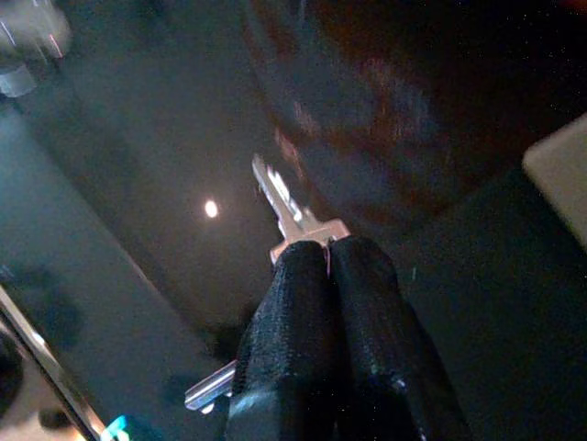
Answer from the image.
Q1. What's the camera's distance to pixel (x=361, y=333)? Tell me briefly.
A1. Pixel (x=361, y=333) sits 0.062 metres from the camera.

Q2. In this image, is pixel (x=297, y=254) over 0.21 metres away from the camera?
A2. No

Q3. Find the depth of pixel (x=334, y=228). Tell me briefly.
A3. From the lens, pixel (x=334, y=228) is about 0.122 metres away.

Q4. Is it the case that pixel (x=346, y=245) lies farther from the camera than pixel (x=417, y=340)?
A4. Yes

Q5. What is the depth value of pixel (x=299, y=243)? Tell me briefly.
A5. Pixel (x=299, y=243) lies at roughly 0.090 metres from the camera.

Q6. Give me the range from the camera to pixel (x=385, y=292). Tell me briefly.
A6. Measured from the camera, pixel (x=385, y=292) is 0.070 metres away.

